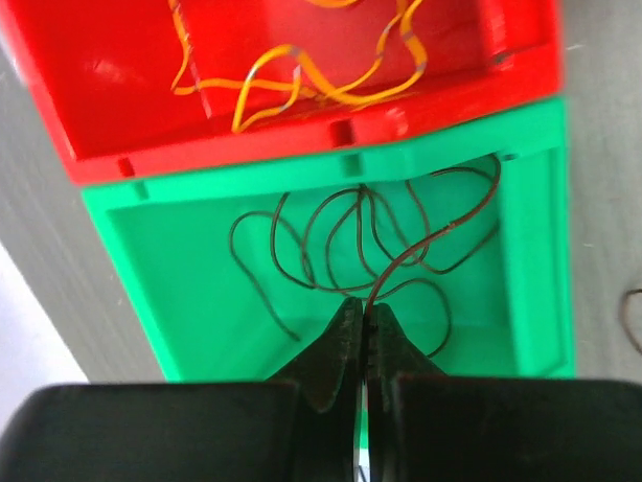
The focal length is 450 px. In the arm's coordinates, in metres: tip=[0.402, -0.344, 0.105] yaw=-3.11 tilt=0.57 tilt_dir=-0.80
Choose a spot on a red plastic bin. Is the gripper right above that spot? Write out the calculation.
Red plastic bin: at (95, 47)
Spot straight below the gripper: (430, 225)
Gap right in the image ≈ -0.126 m
Gap up in the image ≈ 0.077 m
Image right, in the arm's axes = (cos(yaw), sin(yaw)) = (cos(-3.11), sin(-3.11)) = (-1.000, -0.032)
Image up, in the arm's axes = (-sin(yaw), cos(yaw)) = (0.032, -1.000)
Move = gap right × image right + gap up × image up = -0.126 × (-1.000, -0.032) + 0.077 × (0.032, -1.000) = (0.128, -0.073) m
Goal = tip + move = (0.402, -0.344) + (0.128, -0.073) = (0.530, -0.417) m
Distance to move = √(0.128² + (-0.073)²) = 0.147 m
Lined up (within 0.02 m)? 0.147 ≥ 0.02, so no
